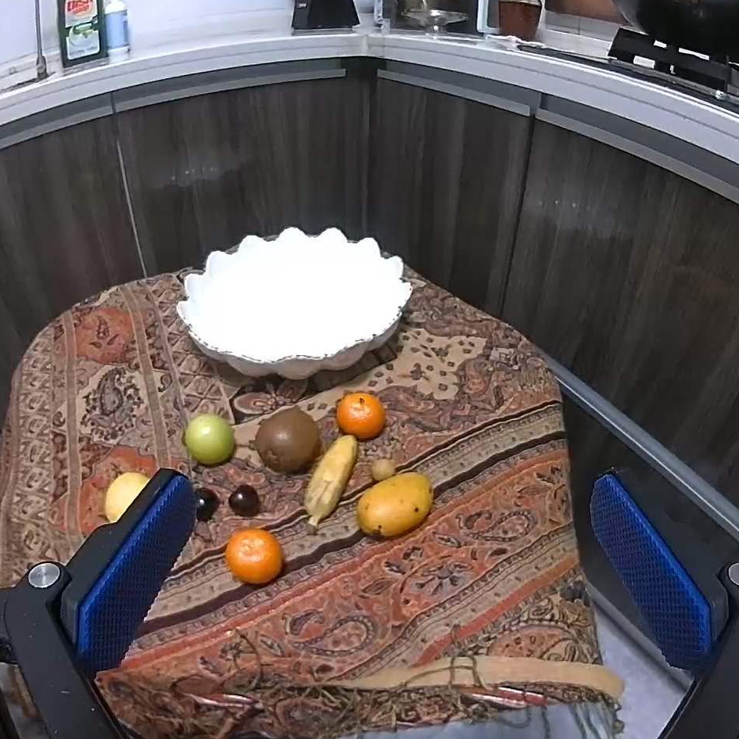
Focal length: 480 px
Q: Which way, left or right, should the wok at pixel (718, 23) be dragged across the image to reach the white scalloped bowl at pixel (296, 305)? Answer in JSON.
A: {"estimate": "left"}
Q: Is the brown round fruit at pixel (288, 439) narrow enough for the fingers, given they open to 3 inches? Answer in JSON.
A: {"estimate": true}
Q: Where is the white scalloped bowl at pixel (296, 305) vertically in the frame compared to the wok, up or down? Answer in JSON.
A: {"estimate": "down"}
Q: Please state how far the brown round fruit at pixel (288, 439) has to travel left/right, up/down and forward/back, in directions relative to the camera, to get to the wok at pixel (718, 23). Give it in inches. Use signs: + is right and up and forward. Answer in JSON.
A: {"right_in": 20.1, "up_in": 19.3, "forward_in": 0.1}
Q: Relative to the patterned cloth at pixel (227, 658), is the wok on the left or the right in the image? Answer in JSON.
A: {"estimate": "right"}
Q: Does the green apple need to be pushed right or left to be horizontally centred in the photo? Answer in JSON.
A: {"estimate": "right"}
